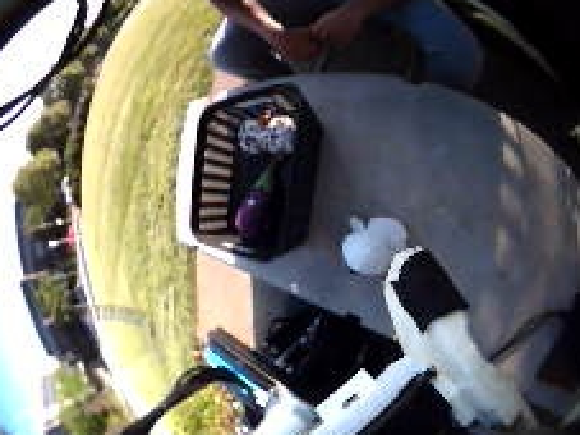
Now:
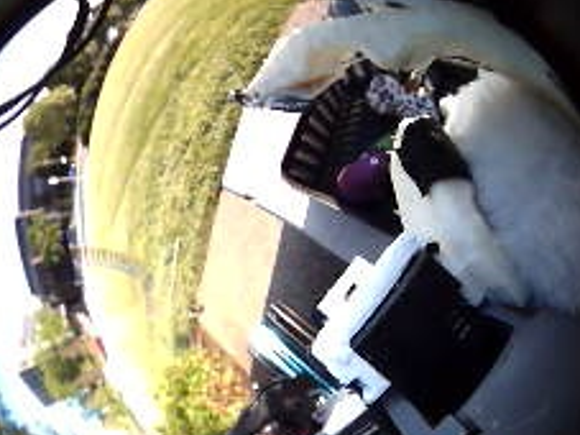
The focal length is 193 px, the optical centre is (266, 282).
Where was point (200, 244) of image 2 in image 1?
[190, 287]
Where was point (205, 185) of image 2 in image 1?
hidden
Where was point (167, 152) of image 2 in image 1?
[148, 208]
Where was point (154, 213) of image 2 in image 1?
[148, 265]
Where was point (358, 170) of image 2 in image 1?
[243, 213]
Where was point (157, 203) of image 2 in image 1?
[148, 255]
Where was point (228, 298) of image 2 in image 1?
hidden
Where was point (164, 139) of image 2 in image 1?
[144, 196]
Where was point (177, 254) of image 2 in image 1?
[173, 299]
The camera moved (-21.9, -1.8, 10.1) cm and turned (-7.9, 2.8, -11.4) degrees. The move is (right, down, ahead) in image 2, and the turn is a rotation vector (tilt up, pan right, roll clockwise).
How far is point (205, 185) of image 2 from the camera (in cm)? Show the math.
Match in image 1: hidden, so can't triangulate
Estimated depth ≈ 144.2 cm
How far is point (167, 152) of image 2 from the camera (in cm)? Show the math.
Match in image 1: (148, 208)
Lens distortion: too large to triangulate
Estimated depth ≈ 168.3 cm
